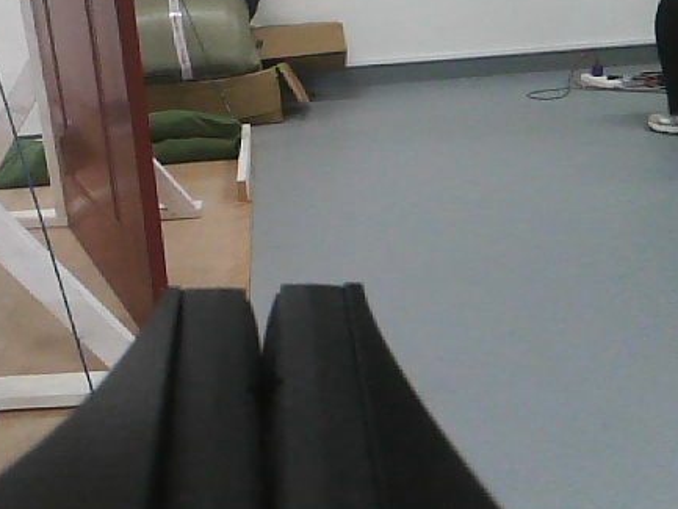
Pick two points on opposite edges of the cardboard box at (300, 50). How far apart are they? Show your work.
Real span ~ 24.2 cm
Edge pixels: (298, 23), (302, 73)
Span in the image = sqrt((302 - 298)**2 + (73 - 23)**2) = 50 px
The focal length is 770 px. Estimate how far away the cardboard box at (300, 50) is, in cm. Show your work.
Distance = focal length * real span / span in the image = 770 * 24.2 / 50 = 372.7 cm
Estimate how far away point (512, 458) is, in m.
1.40
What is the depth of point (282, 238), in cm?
236.1
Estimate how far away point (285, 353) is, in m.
0.09
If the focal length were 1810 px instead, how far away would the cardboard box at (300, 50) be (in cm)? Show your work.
Distance = focal length * real span / span in the image = 1810 * 24.2 / 50 = 876.0 cm
